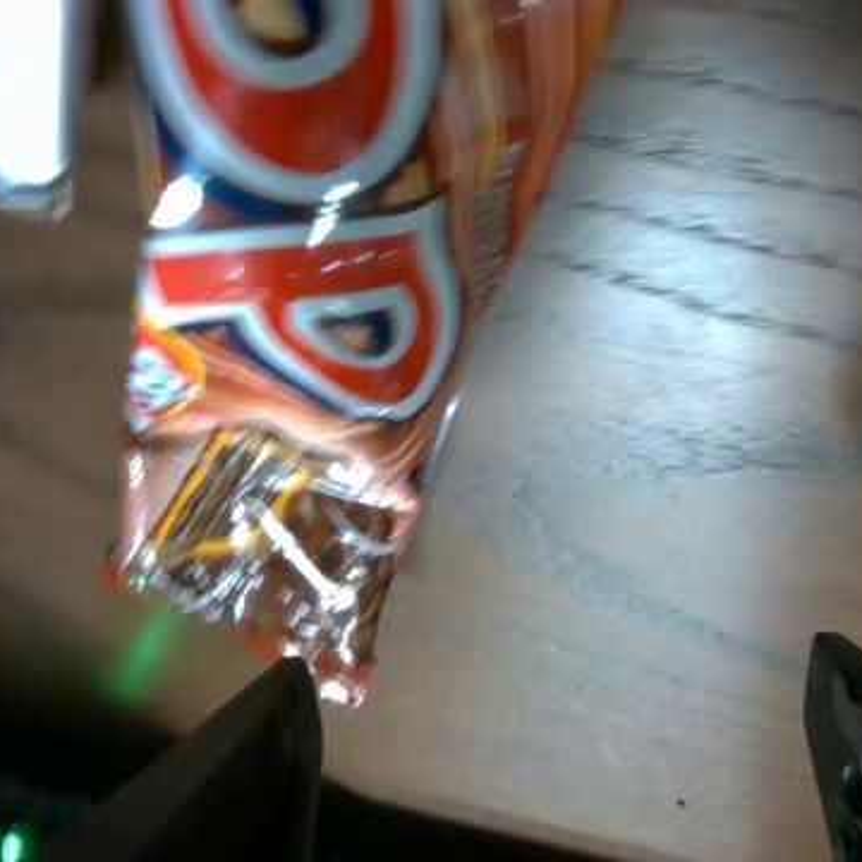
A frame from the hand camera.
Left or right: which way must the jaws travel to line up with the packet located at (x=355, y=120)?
left
